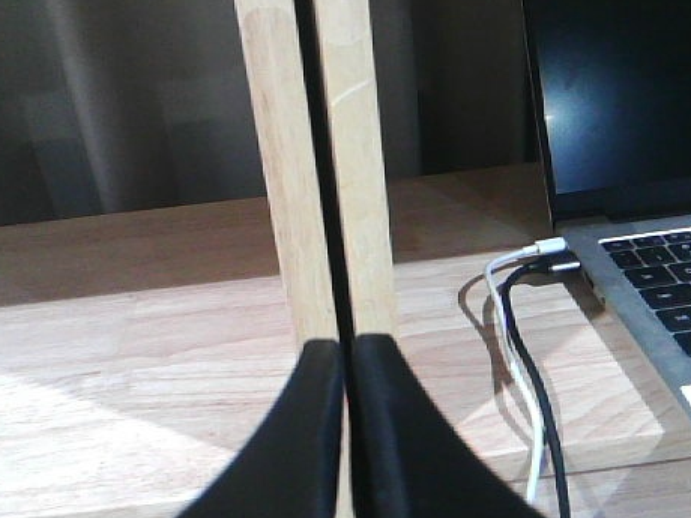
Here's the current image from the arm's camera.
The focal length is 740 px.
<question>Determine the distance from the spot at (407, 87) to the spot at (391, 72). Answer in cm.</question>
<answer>~2.0 centimeters</answer>
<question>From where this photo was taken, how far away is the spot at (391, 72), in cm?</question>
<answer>~60.9 centimeters</answer>
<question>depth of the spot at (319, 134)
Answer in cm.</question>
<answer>~20.9 centimeters</answer>
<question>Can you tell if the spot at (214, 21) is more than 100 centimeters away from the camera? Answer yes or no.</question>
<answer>No</answer>
